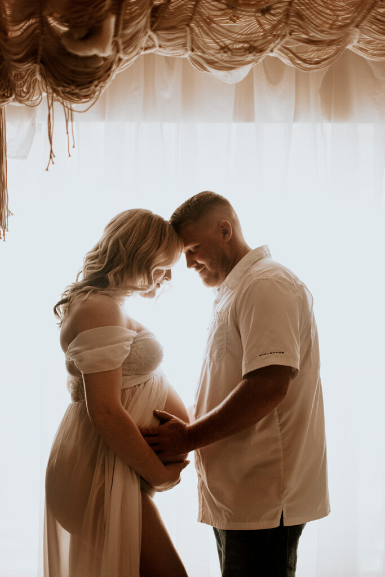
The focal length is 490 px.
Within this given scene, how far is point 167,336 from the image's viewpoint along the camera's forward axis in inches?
75.4

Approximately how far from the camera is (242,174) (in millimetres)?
1924

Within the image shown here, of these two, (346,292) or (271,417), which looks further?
(346,292)

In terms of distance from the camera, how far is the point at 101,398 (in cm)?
131

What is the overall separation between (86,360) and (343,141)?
4.36 feet

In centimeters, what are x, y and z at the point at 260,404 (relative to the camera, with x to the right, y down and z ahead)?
(18, 31, 132)

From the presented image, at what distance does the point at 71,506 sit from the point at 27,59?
1196 mm

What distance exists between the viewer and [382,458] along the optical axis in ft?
6.51

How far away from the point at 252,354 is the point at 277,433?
0.90 ft

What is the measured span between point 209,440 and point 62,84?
3.38ft

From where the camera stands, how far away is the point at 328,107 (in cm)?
194

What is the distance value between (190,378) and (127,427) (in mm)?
638

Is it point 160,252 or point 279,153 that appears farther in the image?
point 279,153

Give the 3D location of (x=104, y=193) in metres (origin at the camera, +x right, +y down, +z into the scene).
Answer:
(-0.34, -0.37, 1.90)

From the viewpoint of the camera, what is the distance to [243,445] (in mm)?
1422

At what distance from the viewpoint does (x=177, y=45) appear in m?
1.28

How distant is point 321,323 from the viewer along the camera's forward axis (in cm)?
195

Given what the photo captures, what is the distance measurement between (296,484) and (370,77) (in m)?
1.55

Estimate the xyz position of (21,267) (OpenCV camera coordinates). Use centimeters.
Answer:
(-69, -8, 198)

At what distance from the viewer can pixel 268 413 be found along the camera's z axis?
135 centimetres

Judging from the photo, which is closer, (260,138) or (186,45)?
(186,45)
